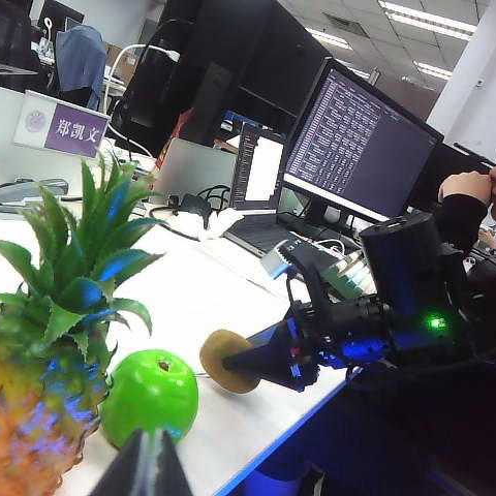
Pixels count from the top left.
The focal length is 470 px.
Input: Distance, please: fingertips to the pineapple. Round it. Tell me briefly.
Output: About 18 cm.
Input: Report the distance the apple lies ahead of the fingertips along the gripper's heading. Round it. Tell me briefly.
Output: Roughly 19 cm ahead of the tips.
